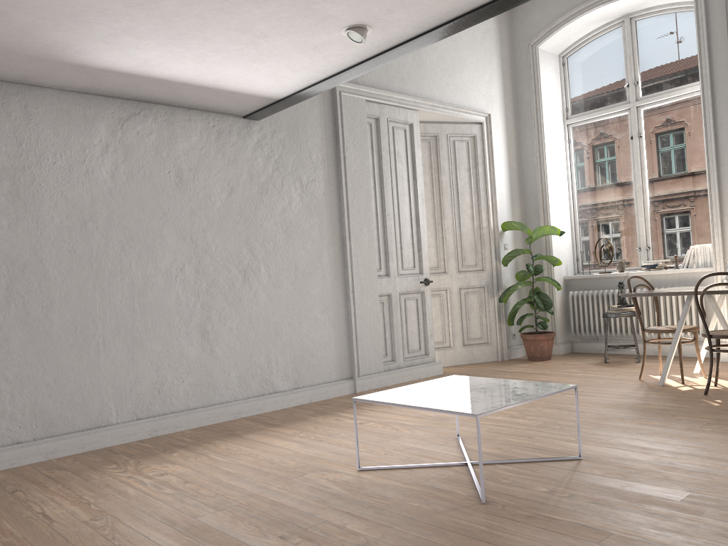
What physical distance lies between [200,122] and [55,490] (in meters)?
2.89

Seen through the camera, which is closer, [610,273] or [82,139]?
[82,139]

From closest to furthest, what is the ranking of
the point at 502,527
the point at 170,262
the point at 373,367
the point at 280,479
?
the point at 502,527 → the point at 280,479 → the point at 170,262 → the point at 373,367

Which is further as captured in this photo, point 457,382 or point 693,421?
point 693,421

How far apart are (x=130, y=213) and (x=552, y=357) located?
5.05 m

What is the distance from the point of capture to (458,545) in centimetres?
236

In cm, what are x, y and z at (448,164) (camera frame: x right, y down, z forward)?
(97, -132, 728)

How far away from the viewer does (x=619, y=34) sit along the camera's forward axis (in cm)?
741

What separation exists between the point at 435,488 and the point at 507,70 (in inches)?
243

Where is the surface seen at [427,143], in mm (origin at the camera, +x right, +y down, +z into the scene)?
(730, -1551, 7234)

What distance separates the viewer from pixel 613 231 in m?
7.57

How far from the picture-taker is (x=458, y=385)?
356cm

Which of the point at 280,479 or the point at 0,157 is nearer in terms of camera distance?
the point at 280,479

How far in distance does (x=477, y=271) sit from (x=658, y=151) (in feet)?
7.99

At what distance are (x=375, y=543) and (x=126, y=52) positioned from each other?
3048 mm

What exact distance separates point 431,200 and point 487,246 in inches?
34.5

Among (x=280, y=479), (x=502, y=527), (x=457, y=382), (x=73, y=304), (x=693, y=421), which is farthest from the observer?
(x=73, y=304)

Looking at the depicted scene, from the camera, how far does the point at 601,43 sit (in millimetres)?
7586

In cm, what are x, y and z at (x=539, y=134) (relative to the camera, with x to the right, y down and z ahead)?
(214, -175, 768)

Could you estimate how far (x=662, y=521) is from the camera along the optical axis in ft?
8.06

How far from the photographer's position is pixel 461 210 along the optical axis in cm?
735

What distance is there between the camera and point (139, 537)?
265 centimetres

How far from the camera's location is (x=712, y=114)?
20.4 ft
